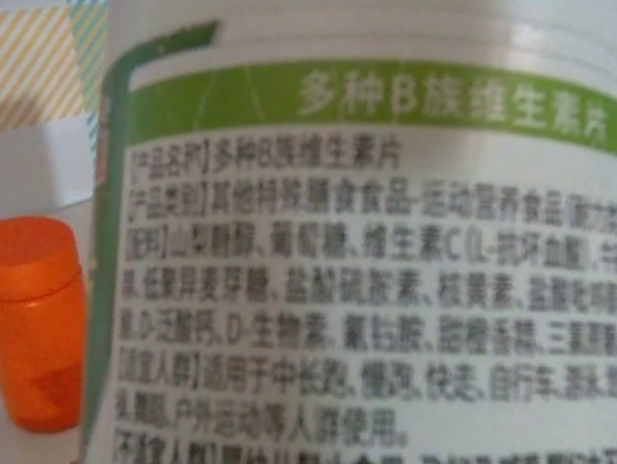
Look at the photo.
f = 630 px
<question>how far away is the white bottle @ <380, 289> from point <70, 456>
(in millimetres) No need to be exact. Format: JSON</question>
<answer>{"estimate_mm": 339}</answer>
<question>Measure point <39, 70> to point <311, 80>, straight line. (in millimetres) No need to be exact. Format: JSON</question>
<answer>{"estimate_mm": 532}</answer>
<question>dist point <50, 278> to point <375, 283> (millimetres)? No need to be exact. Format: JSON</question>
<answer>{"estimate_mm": 292}</answer>
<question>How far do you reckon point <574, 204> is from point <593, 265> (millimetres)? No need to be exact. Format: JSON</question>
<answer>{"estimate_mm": 5}</answer>
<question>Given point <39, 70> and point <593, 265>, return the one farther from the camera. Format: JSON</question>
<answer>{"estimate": "point <39, 70>"}</answer>
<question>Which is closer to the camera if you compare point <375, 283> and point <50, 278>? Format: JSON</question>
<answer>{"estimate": "point <375, 283>"}</answer>
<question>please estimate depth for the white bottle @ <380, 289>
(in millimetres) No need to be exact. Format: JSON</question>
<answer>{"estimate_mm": 44}</answer>
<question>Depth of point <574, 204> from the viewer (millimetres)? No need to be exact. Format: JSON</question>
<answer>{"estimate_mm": 48}</answer>
